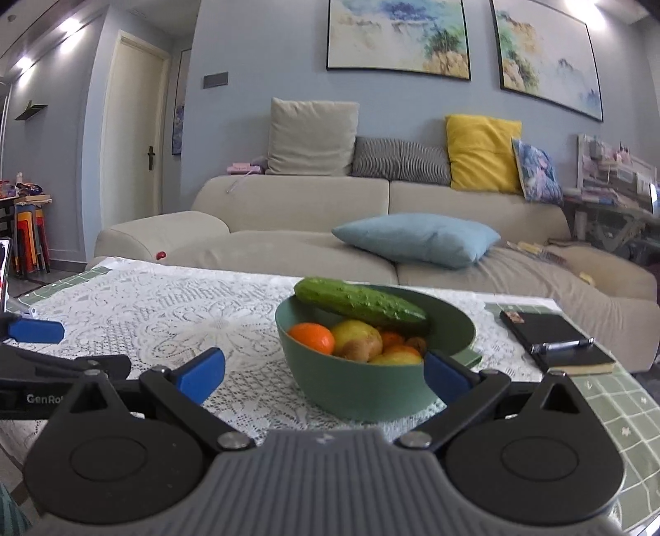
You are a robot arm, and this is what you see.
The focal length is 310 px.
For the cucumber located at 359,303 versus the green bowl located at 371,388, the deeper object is the cucumber.
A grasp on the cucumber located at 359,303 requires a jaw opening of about 4.0cm.
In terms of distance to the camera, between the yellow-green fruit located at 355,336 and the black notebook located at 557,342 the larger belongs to the black notebook.
